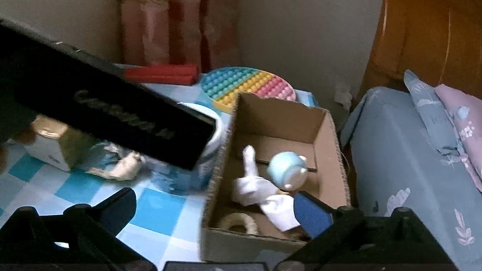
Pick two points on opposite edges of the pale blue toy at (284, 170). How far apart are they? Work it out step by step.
Real size ≈ 4.9 cm
Edge pixels: (267, 167), (307, 174)
Size in the image = √((307 - 267)² + (174 - 167)²) = 41 px
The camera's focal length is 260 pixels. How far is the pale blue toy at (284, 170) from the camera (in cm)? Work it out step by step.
Depth = focal length · real size / size in the image = 260 · 4.9 / 41 = 31.1 cm
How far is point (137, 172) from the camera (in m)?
0.315
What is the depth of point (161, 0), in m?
0.573
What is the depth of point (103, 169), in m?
0.311
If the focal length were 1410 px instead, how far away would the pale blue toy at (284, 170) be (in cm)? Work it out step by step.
Depth = focal length · real size / size in the image = 1410 · 4.9 / 41 = 168.5 cm
